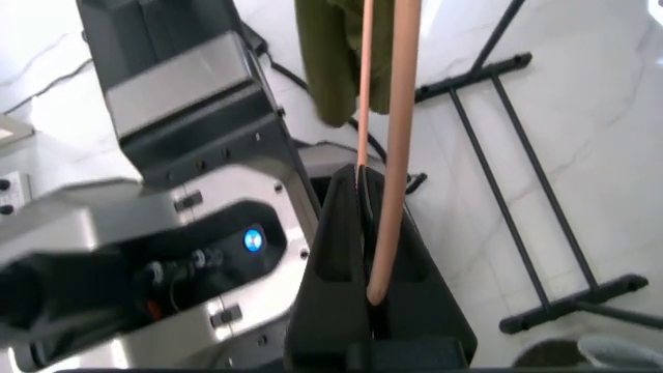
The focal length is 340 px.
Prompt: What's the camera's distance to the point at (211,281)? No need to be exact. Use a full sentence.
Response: The distance from the camera to the point at (211,281) is 30 cm.

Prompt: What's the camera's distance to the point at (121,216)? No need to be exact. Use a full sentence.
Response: The distance from the camera to the point at (121,216) is 27 cm.

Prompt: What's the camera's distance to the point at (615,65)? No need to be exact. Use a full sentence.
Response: The distance from the camera to the point at (615,65) is 102 cm.

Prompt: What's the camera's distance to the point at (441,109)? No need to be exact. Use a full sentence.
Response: The distance from the camera to the point at (441,109) is 105 cm.

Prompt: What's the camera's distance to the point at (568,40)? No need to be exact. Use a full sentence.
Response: The distance from the camera to the point at (568,40) is 105 cm.

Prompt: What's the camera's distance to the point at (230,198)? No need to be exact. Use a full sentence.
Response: The distance from the camera to the point at (230,198) is 30 cm.

